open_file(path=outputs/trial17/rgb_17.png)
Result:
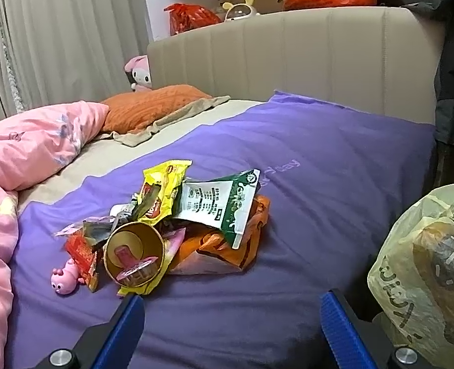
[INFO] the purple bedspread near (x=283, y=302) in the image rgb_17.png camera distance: 11 inches
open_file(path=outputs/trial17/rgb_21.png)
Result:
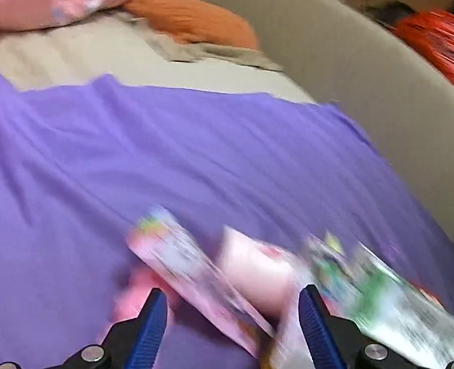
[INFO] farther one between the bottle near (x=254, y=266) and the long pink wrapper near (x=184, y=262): The bottle
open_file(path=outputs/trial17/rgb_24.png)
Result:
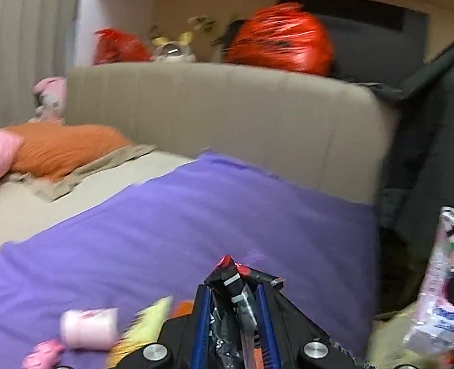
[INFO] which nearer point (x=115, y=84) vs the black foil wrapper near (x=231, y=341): The black foil wrapper near (x=231, y=341)
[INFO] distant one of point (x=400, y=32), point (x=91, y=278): Point (x=400, y=32)
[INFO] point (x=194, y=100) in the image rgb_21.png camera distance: 17 inches
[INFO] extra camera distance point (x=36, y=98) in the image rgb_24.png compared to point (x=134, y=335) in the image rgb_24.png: 60 inches
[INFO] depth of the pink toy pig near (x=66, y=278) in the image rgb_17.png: 14 inches
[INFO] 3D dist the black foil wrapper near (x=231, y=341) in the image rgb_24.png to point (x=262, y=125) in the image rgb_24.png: 35 inches
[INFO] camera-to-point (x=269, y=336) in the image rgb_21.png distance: 8 inches
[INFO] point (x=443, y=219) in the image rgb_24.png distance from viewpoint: 7 inches
